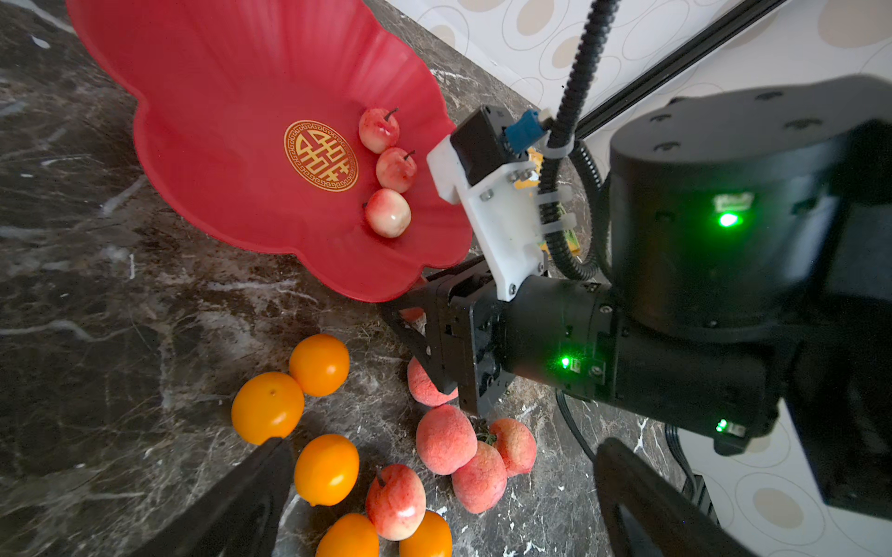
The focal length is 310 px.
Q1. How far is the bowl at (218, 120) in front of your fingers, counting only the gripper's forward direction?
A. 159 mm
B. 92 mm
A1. A

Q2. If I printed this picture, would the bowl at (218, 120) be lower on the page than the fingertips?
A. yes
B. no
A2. B

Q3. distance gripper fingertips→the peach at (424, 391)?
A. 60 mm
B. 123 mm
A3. B

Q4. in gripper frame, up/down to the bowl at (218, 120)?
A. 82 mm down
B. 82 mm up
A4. B

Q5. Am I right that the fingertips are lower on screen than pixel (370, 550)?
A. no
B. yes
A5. A

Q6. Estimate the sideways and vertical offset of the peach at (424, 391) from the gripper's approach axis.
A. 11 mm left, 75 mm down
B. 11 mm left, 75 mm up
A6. A

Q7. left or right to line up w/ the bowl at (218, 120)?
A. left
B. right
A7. A

